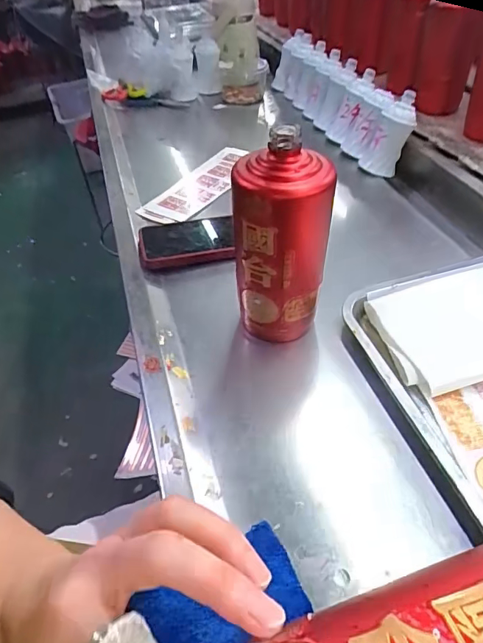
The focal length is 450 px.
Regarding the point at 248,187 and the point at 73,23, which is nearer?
the point at 248,187

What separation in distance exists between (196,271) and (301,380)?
0.181 metres

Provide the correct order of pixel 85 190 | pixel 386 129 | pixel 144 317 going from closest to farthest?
pixel 144 317 < pixel 386 129 < pixel 85 190

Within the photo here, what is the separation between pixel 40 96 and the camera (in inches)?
90.45

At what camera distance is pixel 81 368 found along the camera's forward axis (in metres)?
1.437

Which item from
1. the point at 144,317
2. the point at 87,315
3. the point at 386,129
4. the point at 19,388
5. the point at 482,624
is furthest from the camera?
the point at 87,315

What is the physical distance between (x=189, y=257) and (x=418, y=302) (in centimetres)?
26.7

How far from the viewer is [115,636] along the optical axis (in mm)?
167

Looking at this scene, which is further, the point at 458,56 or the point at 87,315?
the point at 87,315

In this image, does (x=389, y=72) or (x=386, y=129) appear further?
(x=389, y=72)

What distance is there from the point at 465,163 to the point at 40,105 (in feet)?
7.580

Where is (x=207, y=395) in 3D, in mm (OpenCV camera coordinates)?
(-38, 84, 512)

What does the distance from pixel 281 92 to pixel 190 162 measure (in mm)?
268

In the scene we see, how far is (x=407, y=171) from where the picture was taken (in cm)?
74.4

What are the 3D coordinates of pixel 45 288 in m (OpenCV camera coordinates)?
(-0.701, -0.120, 1.614)

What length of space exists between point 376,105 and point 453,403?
0.554 m

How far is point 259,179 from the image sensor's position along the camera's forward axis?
0.357 meters

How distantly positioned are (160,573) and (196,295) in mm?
371

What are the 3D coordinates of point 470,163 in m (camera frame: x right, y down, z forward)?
(0.347, -0.240, 0.686)

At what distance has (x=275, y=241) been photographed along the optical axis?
36.7 centimetres

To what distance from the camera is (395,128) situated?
70.8 centimetres

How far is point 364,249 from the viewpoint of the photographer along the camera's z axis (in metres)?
0.790

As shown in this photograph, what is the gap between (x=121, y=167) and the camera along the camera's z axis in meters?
0.776
